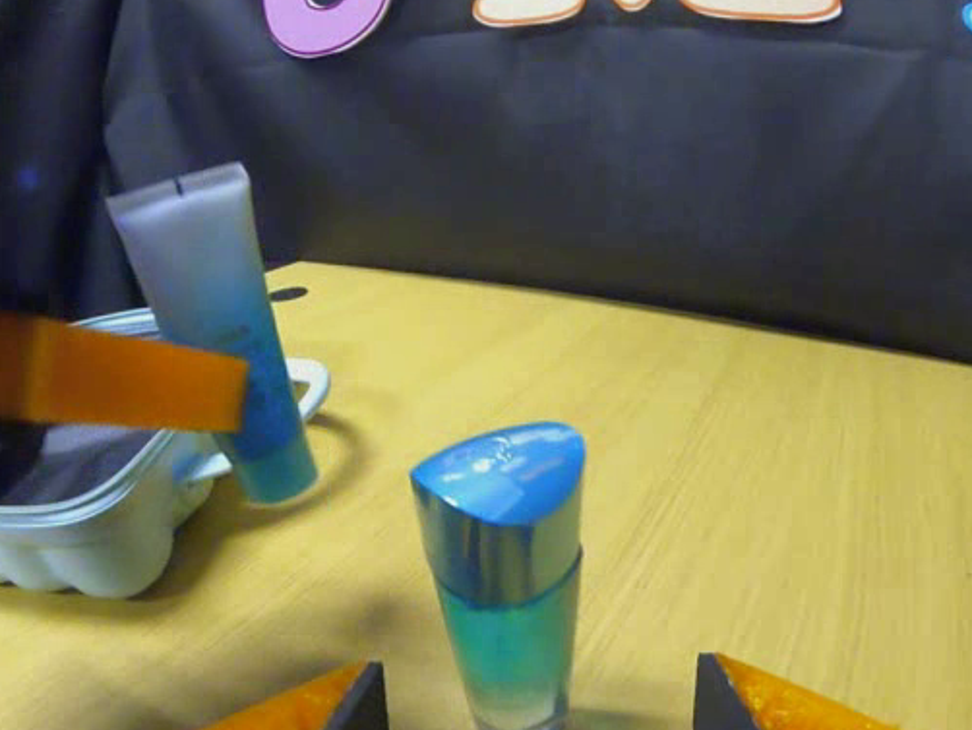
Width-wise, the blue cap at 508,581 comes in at 39 mm.
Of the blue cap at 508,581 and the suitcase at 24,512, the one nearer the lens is the blue cap.
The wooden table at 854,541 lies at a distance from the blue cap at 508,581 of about 242 mm.
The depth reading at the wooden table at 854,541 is 305 mm.
